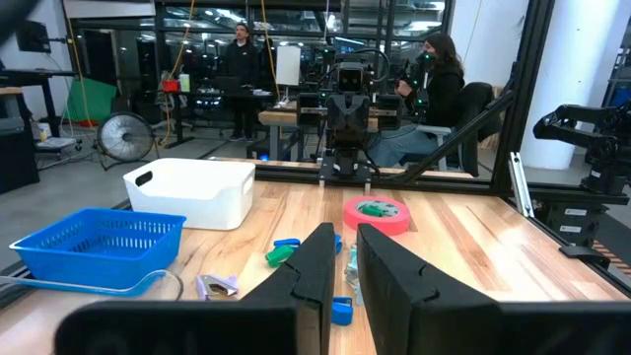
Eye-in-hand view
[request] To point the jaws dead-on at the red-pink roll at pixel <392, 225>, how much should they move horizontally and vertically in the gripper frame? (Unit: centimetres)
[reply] It's 11.4 centimetres to the right and 19.6 centimetres down in the gripper's frame.
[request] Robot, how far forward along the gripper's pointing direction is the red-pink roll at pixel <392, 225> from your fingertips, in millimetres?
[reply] Around 378 millimetres forward.
